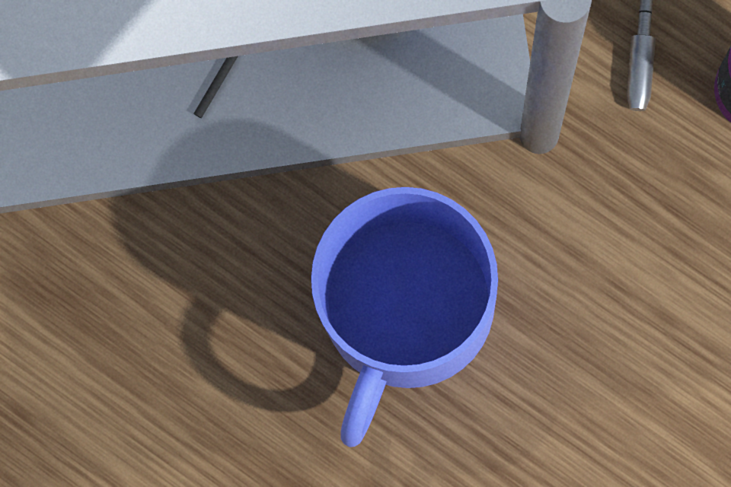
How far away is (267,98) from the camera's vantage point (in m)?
1.16

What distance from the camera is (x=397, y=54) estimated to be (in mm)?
1161

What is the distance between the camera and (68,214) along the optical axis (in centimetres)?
117.4

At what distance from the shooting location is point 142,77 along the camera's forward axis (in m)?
1.16

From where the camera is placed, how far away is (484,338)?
1136 mm

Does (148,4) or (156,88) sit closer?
(148,4)

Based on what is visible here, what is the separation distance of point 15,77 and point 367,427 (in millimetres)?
307

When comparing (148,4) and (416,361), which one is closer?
(148,4)

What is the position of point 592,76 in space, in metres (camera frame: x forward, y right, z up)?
(1.173, 0.115, 0.085)

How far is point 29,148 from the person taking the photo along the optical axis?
1.16 metres

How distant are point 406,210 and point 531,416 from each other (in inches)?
4.83

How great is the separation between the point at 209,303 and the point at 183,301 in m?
0.01

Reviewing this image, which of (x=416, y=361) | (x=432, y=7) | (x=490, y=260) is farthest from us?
(x=416, y=361)

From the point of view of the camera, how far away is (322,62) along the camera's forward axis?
3.812ft

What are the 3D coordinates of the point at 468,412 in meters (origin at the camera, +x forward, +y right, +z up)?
(1.152, 0.051, -0.084)

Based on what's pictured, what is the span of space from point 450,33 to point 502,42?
1.03 inches

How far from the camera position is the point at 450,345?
1.15 meters

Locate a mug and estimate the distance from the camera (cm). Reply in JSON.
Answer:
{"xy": [403, 294], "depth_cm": 115.8}
